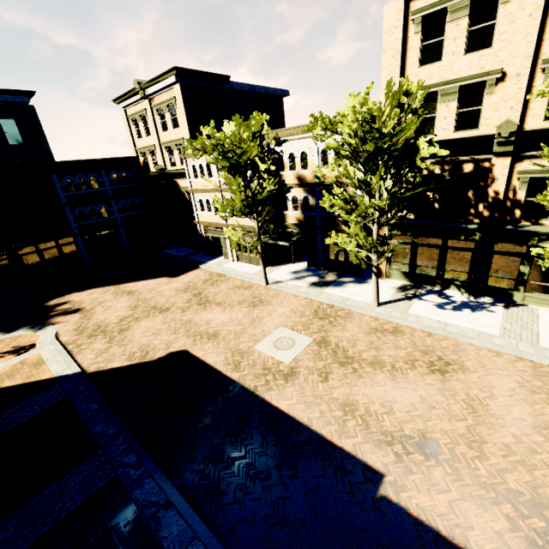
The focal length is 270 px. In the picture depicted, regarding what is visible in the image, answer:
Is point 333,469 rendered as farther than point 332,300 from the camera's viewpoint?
No

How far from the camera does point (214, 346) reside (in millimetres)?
13398

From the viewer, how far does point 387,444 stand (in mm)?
8148

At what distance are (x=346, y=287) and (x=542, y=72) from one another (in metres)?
12.5

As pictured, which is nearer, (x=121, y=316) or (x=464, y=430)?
(x=464, y=430)

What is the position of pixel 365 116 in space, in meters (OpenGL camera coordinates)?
(3.30, 5.71, -9.91)

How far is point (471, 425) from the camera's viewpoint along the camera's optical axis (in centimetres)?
841

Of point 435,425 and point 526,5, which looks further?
point 526,5

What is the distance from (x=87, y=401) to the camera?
1076 centimetres

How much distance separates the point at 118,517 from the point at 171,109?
87.6ft

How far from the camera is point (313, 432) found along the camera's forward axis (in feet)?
28.7

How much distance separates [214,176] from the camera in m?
21.9

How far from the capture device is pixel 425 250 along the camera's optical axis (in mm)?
15852

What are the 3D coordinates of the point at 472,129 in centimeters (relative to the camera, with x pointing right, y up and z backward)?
(913, 668, -1268)

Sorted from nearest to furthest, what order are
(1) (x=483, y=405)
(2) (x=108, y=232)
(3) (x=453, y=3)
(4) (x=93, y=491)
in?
1. (4) (x=93, y=491)
2. (1) (x=483, y=405)
3. (3) (x=453, y=3)
4. (2) (x=108, y=232)

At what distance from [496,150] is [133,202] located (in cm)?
3070

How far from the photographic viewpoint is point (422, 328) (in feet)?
42.5

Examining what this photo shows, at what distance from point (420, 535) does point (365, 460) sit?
1866 millimetres

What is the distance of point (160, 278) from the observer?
74.4ft

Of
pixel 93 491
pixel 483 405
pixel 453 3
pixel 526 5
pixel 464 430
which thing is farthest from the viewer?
pixel 453 3

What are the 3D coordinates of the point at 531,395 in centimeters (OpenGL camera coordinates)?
(858, -403, -917)

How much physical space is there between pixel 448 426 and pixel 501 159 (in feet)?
37.8

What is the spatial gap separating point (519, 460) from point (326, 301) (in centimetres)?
1007
